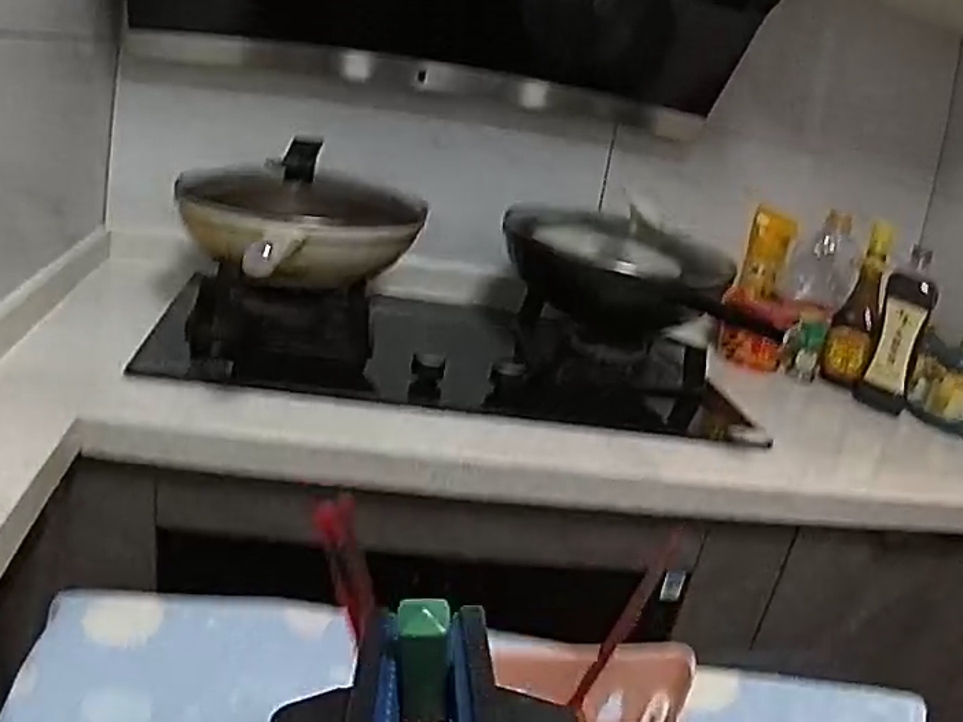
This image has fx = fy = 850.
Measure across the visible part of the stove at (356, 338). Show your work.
Physical size ~ 71.1 cm
Endpoints: (162, 316), (708, 378)
Size in the image = sqrt((708 - 162)**2 + (378 - 316)**2) = 550 px
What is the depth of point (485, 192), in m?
1.31
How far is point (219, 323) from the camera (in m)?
0.99
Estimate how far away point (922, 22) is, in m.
1.23
